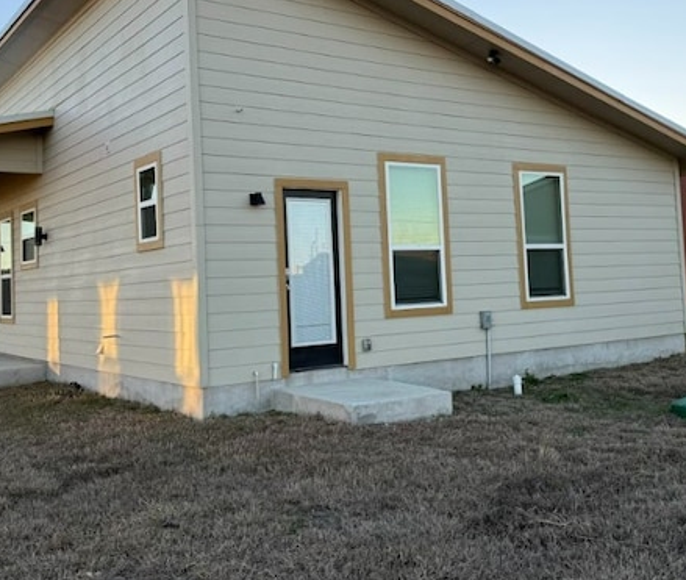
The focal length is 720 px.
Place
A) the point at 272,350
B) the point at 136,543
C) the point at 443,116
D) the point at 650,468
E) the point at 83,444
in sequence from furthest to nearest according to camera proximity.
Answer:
the point at 443,116 → the point at 272,350 → the point at 83,444 → the point at 650,468 → the point at 136,543

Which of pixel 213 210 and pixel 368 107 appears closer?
pixel 213 210

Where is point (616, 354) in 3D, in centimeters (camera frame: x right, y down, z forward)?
(369, 85, 1025)

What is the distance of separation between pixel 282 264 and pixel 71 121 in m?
3.98

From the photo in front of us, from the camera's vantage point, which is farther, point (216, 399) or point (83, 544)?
point (216, 399)

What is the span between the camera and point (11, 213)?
36.6ft

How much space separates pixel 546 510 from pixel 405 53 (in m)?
5.84

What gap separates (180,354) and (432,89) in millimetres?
4301

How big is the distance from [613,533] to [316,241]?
453 centimetres

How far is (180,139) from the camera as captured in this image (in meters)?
6.65

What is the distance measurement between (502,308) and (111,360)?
468cm

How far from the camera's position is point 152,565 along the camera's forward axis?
332 cm

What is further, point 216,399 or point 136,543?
point 216,399

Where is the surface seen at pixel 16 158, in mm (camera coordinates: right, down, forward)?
(-4436, -1779, 9437)

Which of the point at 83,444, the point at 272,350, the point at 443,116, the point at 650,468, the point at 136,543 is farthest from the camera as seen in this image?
the point at 443,116

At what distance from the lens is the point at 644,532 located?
3.60 meters

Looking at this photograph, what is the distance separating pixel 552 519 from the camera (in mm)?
3789

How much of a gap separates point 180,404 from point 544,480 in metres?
3.65

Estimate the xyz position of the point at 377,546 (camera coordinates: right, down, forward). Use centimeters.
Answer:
(15, 119, 347)

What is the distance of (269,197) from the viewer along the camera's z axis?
7.03 metres

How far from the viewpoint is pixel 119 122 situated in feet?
25.6

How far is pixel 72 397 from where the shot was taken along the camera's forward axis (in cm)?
820

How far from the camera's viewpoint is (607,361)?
10.1 metres
